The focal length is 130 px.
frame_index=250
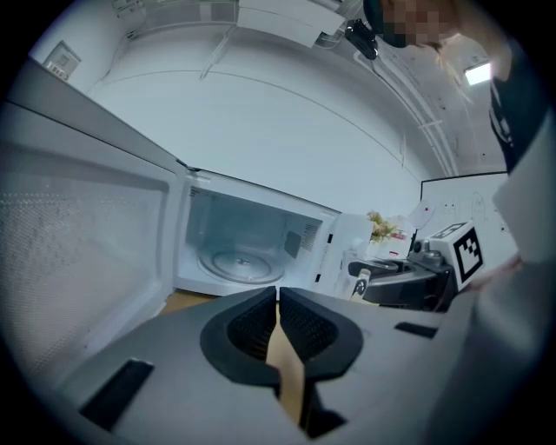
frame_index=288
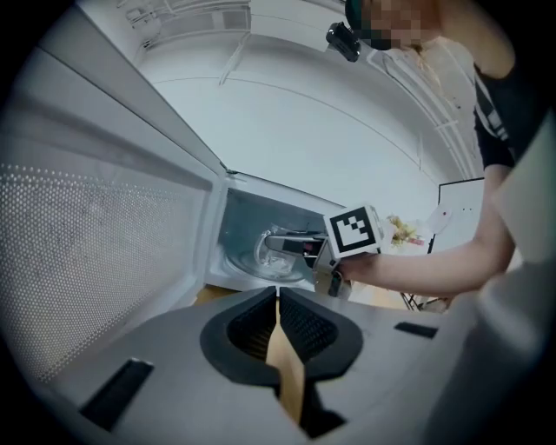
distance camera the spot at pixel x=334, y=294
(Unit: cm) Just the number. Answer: 20.2
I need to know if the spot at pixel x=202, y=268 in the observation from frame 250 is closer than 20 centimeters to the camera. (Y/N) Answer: N
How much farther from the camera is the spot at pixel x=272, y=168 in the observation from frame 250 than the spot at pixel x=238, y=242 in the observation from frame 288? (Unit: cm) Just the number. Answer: 48.7
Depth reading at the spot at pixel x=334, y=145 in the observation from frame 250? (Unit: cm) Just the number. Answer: 109.4
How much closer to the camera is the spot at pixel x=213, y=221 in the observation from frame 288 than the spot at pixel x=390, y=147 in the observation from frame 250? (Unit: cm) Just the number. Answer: 109.7
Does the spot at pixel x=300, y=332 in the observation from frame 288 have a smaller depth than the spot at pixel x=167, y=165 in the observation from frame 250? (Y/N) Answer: Y
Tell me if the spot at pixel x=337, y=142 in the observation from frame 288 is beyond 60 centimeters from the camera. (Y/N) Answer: Y
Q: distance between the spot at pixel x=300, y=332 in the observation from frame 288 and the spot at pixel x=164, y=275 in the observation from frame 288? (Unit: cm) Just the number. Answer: 15.6
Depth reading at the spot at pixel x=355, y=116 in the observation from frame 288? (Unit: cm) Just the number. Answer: 104.8
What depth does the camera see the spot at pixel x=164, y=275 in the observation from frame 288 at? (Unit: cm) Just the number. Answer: 12.1
